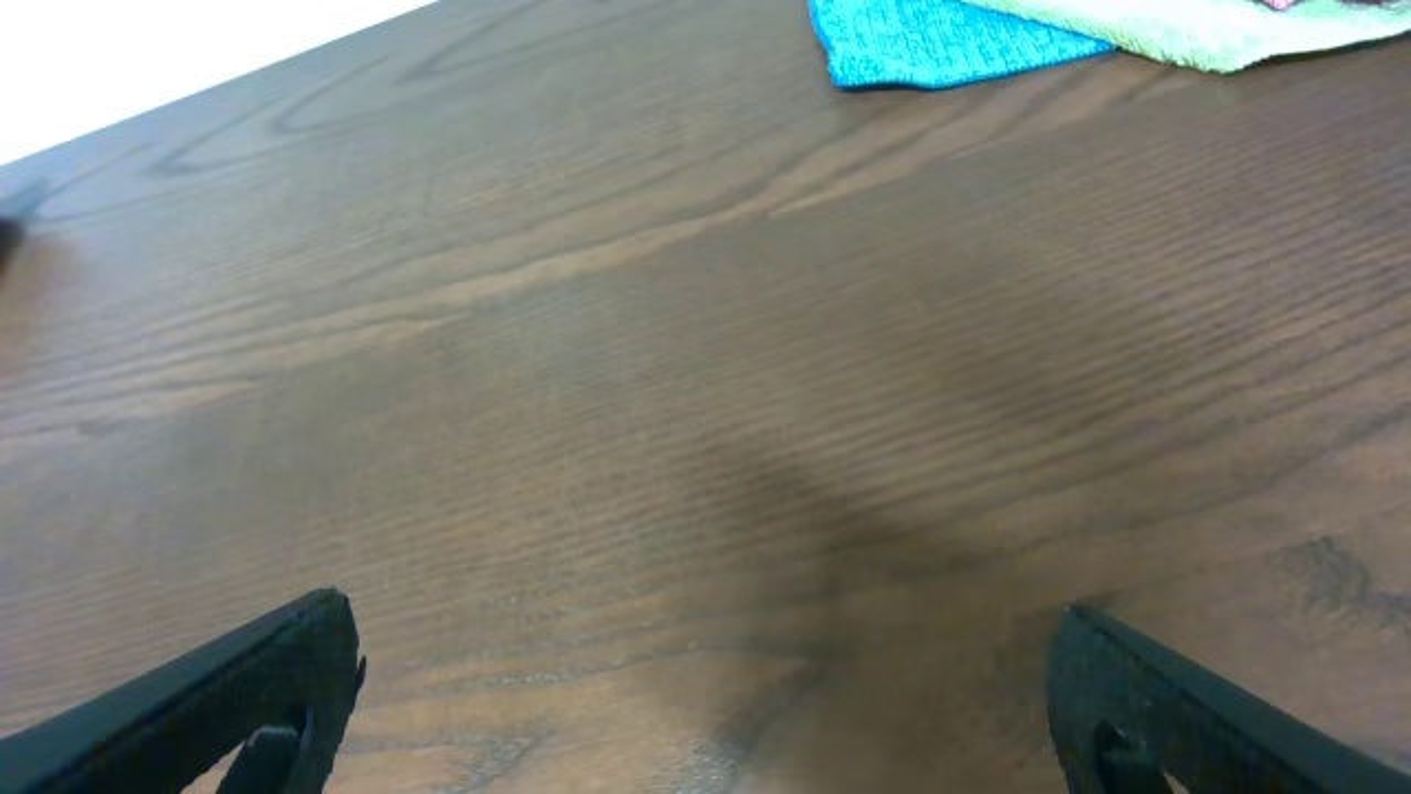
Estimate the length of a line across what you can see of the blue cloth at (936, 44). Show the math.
Physical size: about 12.6 cm
Edges: (823, 44), (1112, 44)
Size in pixels = 1112 - 823 = 289 px
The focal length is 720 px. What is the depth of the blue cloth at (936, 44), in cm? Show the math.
Depth = focal length * physical size / size in pixels = 720 * 12.6 / 289 = 31.4 cm
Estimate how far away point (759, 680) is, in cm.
19.5
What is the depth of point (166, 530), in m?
0.29
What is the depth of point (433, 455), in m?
0.27
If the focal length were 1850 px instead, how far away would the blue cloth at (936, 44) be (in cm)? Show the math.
Depth = focal length * physical size / size in pixels = 1850 * 12.6 / 289 = 80.7 cm
